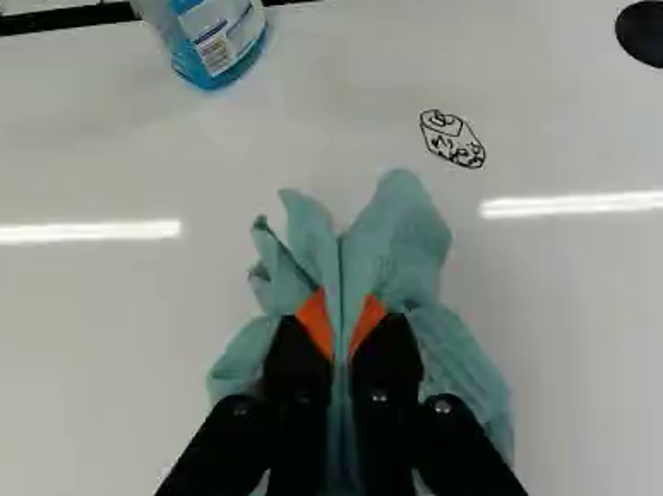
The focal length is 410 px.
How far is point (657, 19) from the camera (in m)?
0.42
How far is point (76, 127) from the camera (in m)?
0.43
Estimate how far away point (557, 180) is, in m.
0.37
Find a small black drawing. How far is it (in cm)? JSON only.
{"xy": [449, 135], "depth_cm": 39.2}
